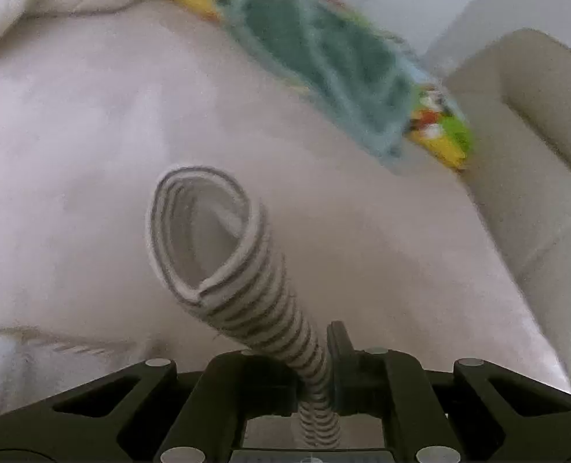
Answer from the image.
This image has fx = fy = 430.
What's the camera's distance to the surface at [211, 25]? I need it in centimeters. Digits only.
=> 86.3
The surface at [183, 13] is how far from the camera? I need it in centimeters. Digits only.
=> 82.9
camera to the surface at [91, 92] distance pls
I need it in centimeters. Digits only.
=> 45.9
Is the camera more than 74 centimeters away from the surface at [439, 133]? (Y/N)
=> Y
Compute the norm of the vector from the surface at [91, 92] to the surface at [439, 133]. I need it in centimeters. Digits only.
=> 87.3
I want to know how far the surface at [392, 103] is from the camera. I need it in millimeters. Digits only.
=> 959
